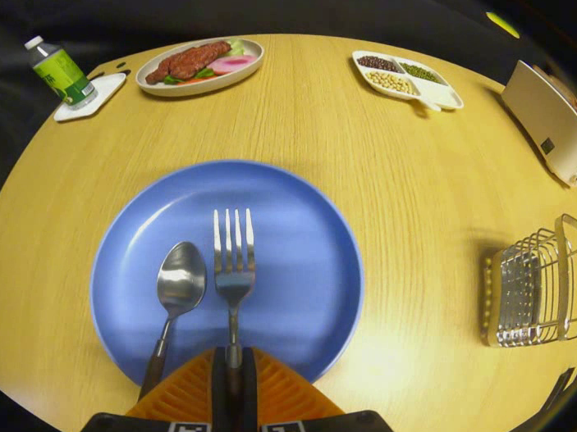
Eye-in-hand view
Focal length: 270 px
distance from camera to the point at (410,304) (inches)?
7.3 in.

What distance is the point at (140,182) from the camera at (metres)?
0.247 m.

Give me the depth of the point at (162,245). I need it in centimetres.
20.2 cm.

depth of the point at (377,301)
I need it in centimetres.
18.8 cm.

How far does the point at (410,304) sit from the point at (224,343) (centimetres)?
14.6 cm.

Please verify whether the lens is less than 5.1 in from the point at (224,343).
No.

